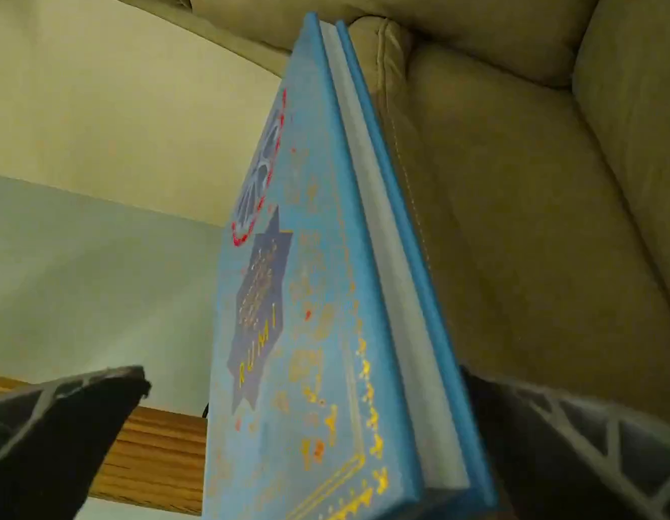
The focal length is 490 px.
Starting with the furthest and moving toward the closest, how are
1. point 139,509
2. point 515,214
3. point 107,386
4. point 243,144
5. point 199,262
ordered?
point 199,262, point 243,144, point 139,509, point 515,214, point 107,386

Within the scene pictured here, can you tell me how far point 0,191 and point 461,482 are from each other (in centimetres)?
154.0

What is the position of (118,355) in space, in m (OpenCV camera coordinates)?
(-0.481, 0.215, 1.053)

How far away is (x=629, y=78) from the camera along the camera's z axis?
0.312m

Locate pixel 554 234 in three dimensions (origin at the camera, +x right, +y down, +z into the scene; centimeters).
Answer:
(11.1, -1.3, 24.8)

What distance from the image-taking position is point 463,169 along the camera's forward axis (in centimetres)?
27.1

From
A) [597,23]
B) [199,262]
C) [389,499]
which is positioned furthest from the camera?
[199,262]

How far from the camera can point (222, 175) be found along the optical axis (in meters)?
1.286

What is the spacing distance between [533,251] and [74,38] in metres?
1.148

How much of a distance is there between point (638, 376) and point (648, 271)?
3.31 inches

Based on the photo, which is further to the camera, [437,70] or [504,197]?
[437,70]

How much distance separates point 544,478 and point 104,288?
1.239 m

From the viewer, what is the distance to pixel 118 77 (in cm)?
108.2

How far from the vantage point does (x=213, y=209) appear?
4.533 ft

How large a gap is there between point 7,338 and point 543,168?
3.664 ft

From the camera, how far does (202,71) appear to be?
1.070 metres

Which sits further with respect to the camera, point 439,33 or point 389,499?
point 439,33

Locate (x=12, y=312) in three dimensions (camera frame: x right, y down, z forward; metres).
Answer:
(-0.738, 0.125, 1.036)

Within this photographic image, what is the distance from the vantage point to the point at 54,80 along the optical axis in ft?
3.567

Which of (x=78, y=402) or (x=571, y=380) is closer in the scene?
(x=78, y=402)

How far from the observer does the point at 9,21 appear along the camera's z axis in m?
0.975

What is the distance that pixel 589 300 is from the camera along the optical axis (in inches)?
8.54

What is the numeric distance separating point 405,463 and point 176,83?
1.173m
